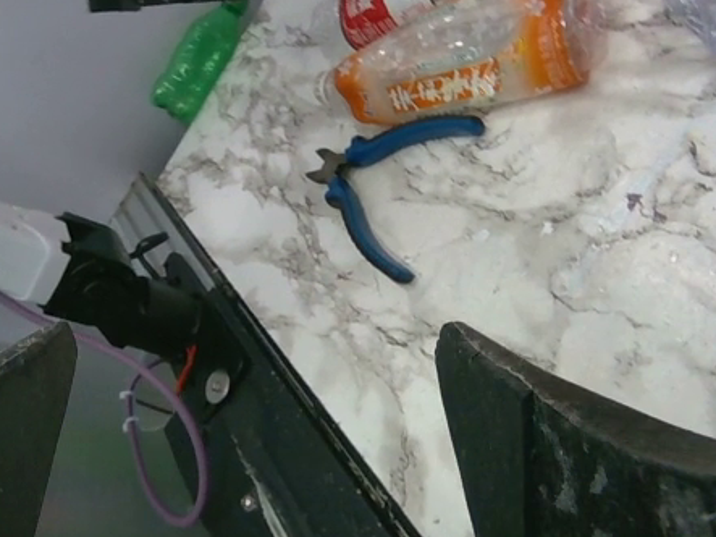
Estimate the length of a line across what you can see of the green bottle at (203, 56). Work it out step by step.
Actual size ~ 6.0 cm
Edge pixels: (179, 42), (224, 68)
Size in the image = sqrt((224 - 179)**2 + (68 - 42)**2) = 52 px
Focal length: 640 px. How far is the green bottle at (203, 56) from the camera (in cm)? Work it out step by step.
Distance = focal length * actual size / size in the image = 640 * 6.0 / 52 = 73.8 cm
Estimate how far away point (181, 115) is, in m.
0.742
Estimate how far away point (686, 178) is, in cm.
30.4
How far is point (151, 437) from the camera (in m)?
0.578
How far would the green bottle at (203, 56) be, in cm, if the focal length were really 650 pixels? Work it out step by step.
Distance = focal length * actual size / size in the image = 650 * 6.0 / 52 = 75.0 cm
